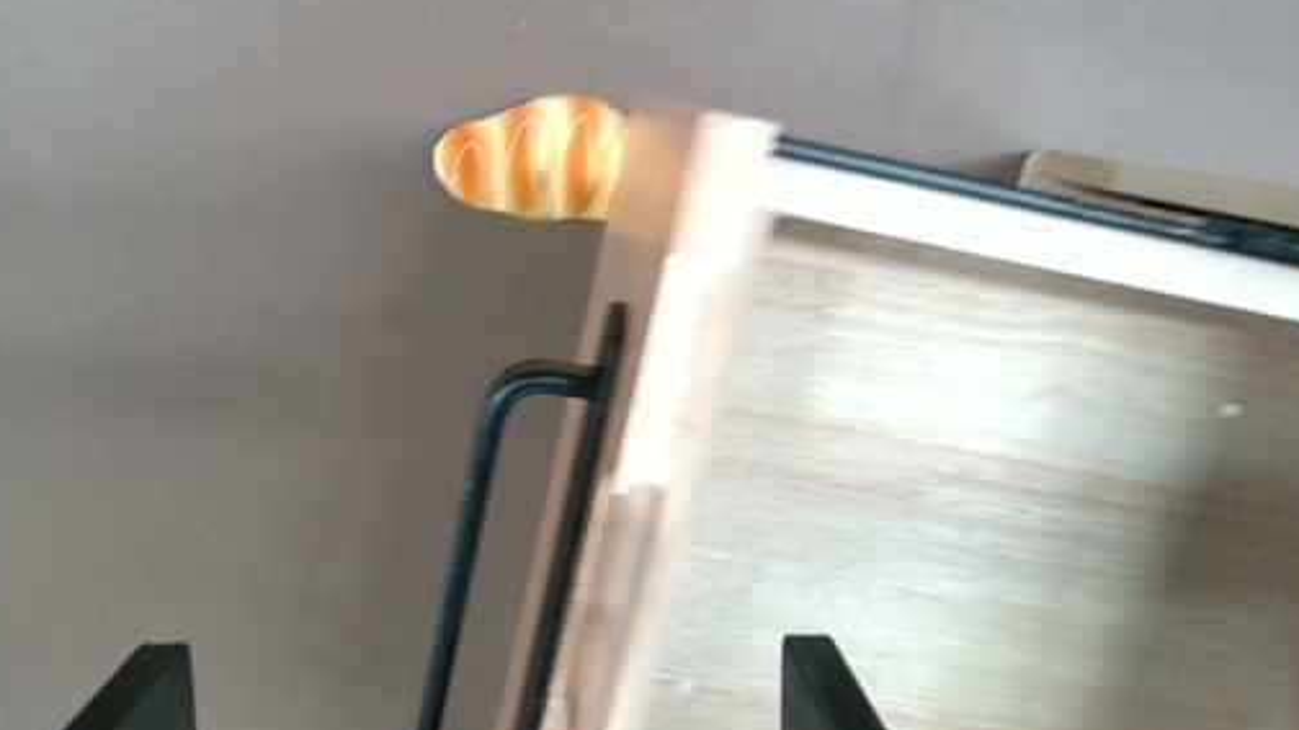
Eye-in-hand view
### Which of the handle or the roll could the wrist camera touch with a longer straight move?
the roll

### To blur out the handle for privacy, which half of the image can stay sharp, right or left?
right

### In a horizontally flipped print of this photo, which half, right or left, should you tell a friend to check for the handle?
right

### Suppose scene points in front of the lens get negative z values. Which object's z is the minimum of the two, the roll or the handle?
the roll

